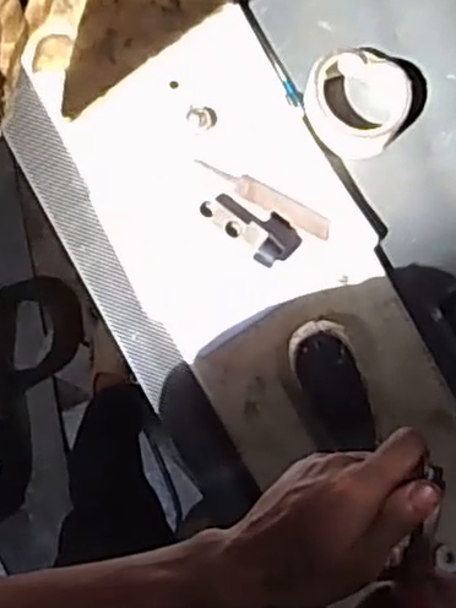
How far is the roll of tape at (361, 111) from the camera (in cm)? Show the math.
Endpoints: (302, 99), (419, 99)
True size: about 11.5 cm
Size in the image = 419 - 302 = 117 px
Focal length: about 780 px
Depth = focal length * true size / size in the image = 780 * 11.5 / 117 = 76.7 cm
